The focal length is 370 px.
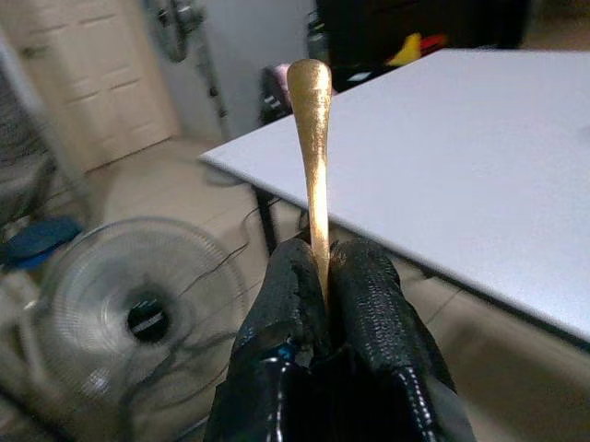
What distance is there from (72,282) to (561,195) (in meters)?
0.83

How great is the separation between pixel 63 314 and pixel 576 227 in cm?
84.6

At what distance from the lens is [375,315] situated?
6.4 cm

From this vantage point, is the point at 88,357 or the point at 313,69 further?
the point at 88,357

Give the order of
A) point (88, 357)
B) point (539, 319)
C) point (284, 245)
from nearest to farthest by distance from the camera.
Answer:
point (284, 245) → point (539, 319) → point (88, 357)

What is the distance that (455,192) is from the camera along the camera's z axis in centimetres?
38.4

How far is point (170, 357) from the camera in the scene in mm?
822

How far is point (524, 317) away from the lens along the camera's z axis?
0.25 metres

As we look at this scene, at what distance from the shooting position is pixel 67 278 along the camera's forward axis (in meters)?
0.76

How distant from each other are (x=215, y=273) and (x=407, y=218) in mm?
571

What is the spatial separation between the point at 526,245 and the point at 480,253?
0.124ft

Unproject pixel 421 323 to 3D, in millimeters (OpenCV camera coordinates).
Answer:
(23, 19, 68)

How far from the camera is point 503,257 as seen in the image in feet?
0.97

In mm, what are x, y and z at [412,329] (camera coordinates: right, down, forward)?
(20, 19, 63)

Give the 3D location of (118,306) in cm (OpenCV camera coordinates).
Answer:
(-37.3, 18.6, 78.4)

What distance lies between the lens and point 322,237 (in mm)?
100

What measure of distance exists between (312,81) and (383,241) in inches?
9.58

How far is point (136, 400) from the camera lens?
0.92m

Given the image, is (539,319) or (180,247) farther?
(180,247)

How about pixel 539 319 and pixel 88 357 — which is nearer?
pixel 539 319

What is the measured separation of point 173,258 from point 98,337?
215 mm

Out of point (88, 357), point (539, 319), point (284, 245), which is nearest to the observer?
point (284, 245)

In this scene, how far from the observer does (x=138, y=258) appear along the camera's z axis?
2.650ft
